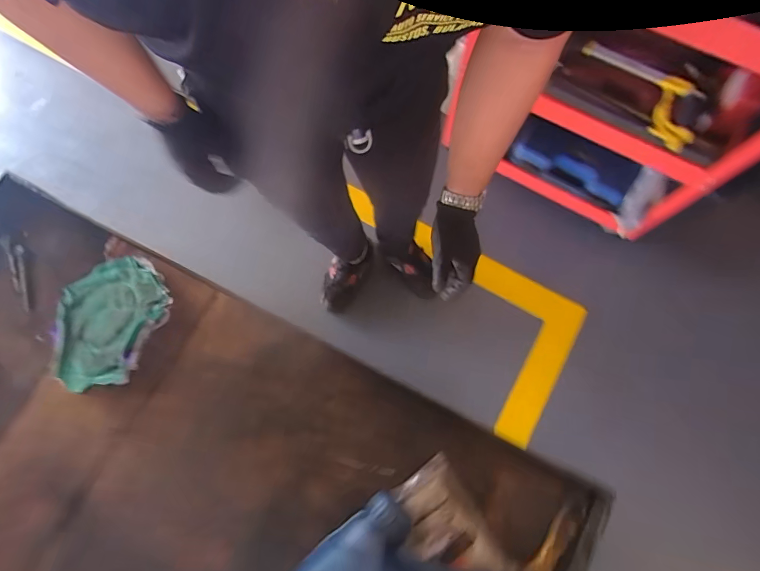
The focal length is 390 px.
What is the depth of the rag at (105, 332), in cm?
45.3
